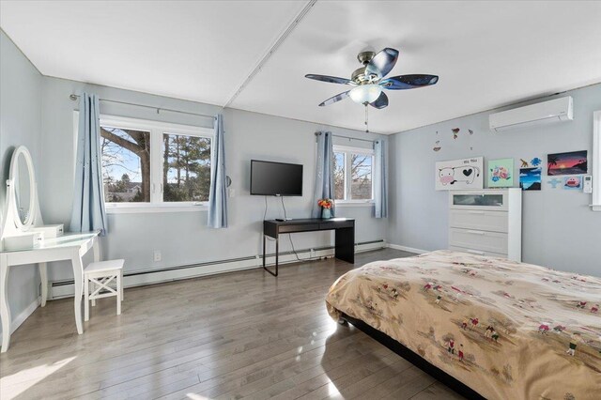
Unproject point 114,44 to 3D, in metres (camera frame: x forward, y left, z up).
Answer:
(2.26, 1.62, 1.35)

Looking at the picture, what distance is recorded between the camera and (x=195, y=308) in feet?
8.68

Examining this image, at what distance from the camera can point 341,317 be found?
90.0 inches

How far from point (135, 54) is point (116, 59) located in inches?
9.5

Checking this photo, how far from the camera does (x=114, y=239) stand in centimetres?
315

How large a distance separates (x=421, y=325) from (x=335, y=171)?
3.71 m

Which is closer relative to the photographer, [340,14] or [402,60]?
[340,14]

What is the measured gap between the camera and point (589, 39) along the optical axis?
2.18 metres

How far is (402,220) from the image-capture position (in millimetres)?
5379

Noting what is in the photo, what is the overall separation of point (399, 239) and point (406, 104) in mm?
2832

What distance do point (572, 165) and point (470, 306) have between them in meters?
3.17

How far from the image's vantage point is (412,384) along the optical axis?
160 centimetres

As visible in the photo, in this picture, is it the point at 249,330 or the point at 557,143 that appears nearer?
the point at 249,330

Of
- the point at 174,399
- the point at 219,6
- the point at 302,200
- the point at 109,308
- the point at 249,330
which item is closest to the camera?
the point at 174,399

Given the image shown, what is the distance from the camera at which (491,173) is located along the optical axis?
13.0 feet

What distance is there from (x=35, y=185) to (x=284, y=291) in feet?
9.07

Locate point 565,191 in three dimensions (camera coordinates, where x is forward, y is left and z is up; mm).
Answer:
(3273, -3334, 112)

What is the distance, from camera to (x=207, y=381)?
1.61m

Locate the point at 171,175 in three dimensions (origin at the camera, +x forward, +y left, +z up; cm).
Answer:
(354, 175, 34)

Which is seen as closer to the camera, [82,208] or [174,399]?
[174,399]

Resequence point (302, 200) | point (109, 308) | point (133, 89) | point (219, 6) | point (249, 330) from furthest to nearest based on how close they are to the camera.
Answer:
1. point (302, 200)
2. point (133, 89)
3. point (109, 308)
4. point (249, 330)
5. point (219, 6)

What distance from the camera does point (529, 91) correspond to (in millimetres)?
3246

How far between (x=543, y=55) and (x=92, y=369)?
175 inches
